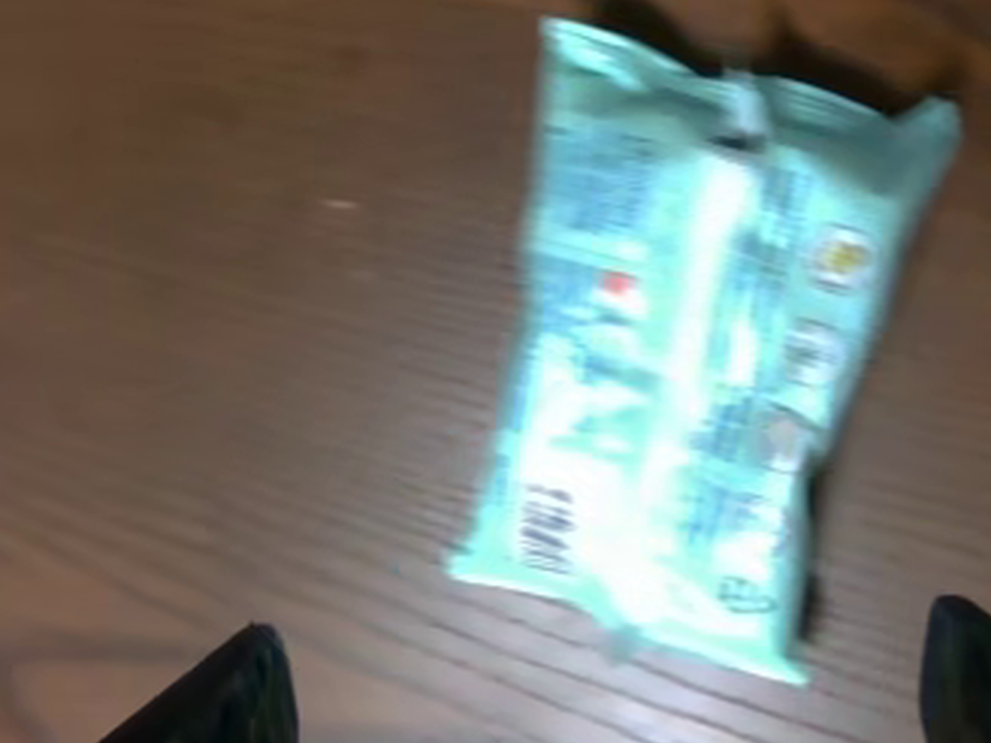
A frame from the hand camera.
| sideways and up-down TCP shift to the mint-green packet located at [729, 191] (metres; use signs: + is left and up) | (-0.027, 0.019) |
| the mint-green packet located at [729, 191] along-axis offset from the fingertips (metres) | 0.110 |
